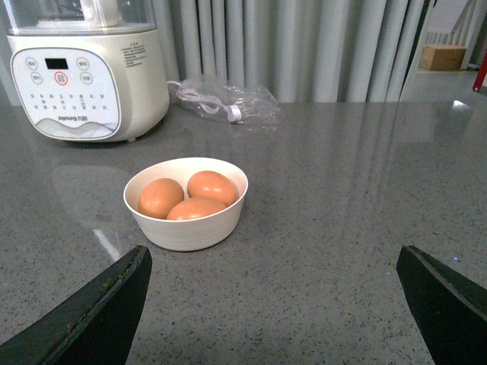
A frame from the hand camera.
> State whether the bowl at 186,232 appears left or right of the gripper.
Left, as far as I can tell.
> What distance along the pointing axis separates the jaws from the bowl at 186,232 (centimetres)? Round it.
About 12cm along the axis.
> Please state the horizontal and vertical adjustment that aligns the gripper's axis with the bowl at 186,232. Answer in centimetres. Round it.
Go 6cm to the left and 9cm down.
